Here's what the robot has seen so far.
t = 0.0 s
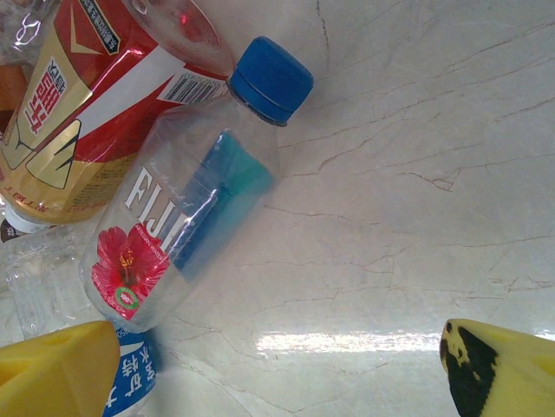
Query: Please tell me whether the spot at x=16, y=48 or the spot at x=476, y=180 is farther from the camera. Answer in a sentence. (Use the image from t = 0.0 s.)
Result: Between the spot at x=16, y=48 and the spot at x=476, y=180, the greater distance from the camera belongs to the spot at x=16, y=48.
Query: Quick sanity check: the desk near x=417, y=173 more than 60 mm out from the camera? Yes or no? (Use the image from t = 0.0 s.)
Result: yes
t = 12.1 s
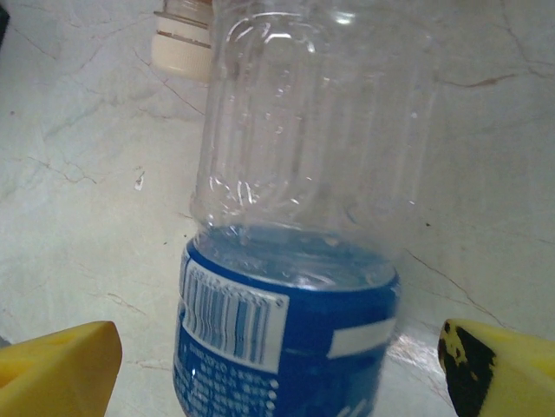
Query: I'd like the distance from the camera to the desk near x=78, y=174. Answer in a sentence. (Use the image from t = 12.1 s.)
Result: The photo places the desk near x=78, y=174 at a depth of 206 mm.
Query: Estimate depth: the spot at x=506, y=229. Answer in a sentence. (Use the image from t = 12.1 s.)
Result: The estimated depth of the spot at x=506, y=229 from the camera is 104 mm.
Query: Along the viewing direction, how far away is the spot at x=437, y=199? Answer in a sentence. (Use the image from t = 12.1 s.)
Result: The spot at x=437, y=199 has a depth from the camera of 113 mm.
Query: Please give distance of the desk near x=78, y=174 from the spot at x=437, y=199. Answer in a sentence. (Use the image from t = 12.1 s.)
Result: Taking depth into account, the desk near x=78, y=174 and the spot at x=437, y=199 are 198 mm apart.
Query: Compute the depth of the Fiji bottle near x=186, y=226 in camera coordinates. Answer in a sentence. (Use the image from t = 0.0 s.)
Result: Measured from the camera, the Fiji bottle near x=186, y=226 is 142 mm away.
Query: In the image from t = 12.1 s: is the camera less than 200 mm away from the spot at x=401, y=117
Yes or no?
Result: yes
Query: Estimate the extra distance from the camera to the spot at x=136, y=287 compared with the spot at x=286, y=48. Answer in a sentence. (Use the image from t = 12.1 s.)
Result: The spot at x=136, y=287 is farther from the camera than the spot at x=286, y=48 by 54 mm.
